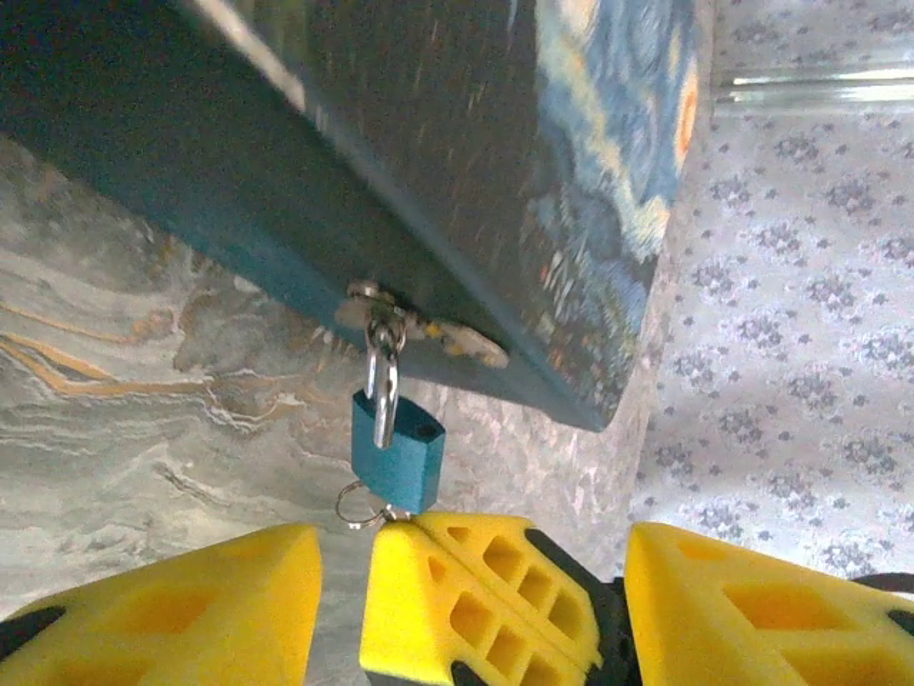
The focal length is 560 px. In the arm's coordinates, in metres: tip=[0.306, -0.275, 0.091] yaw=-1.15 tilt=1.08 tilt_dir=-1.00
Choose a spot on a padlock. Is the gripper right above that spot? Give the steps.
Padlock: pixel (397, 443)
Spot straight below the gripper: (177, 446)
Gap right in the image: about 0.024 m
Gap up in the image: about 0.000 m
Image right, in the arm's axes = (cos(yaw), sin(yaw)) = (cos(-1.15), sin(-1.15)) = (0.408, -0.913)
Image up, in the arm's axes = (-sin(yaw), cos(yaw)) = (0.913, 0.408)
Move = gap right * image right + gap up * image up = 0.024 * (0.408, -0.913) + 0.000 * (0.913, 0.408) = (0.010, -0.022) m
New position = tip + move = (0.306, -0.275) + (0.010, -0.022) = (0.316, -0.297) m
Length of the move = sqrt(0.010^2 + (-0.022)^2) = 0.024 m
Lined up (within 0.02 m)? 0.024 >= 0.02, so no
